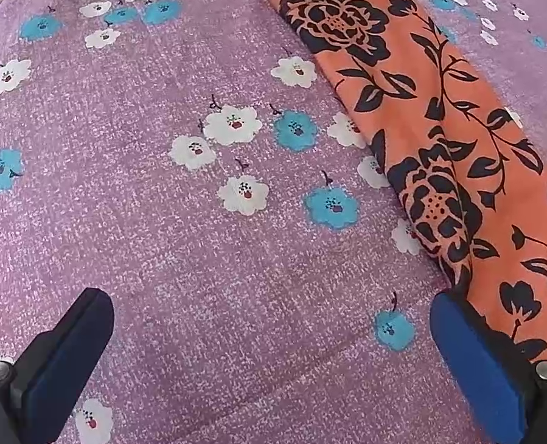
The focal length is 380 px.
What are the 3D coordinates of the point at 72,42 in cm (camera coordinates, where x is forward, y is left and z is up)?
(16.9, 11.3, 9.7)

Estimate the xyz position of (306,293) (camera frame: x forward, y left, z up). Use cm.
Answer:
(14.4, -1.3, -2.8)

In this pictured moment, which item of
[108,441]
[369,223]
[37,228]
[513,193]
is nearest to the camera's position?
[108,441]

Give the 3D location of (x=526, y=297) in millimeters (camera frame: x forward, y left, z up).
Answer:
(157, -128, -42)

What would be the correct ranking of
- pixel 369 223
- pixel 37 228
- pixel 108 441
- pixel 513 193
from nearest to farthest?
pixel 108 441 < pixel 37 228 < pixel 369 223 < pixel 513 193

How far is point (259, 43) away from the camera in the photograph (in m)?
0.189

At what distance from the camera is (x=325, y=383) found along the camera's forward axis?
132 mm

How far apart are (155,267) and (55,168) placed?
0.065m

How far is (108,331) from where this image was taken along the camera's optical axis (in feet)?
0.339

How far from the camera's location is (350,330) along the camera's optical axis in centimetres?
14.2

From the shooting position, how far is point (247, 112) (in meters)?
0.170

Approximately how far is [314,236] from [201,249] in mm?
46

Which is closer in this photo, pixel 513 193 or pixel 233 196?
pixel 233 196

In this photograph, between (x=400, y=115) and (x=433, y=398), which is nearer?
(x=433, y=398)

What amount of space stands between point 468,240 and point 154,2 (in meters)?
0.217

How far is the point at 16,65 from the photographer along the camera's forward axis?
15.7cm

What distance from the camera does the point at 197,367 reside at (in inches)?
4.96

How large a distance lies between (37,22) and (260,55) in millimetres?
142

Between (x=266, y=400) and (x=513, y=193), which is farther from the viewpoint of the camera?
(x=513, y=193)

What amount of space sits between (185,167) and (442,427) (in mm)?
158

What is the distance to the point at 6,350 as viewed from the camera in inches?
4.46

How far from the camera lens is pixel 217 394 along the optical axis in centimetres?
12.4

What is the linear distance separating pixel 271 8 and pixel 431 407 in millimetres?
232
